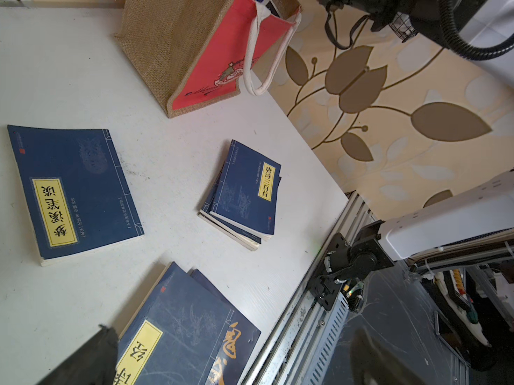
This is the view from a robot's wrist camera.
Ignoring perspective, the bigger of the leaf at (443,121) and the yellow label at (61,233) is the leaf.
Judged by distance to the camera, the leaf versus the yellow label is farther.
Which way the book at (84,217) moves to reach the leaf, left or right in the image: right.
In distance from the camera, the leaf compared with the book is farther.
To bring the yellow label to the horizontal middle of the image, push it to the right.
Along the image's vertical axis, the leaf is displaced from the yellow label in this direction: up.
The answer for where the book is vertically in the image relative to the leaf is down.
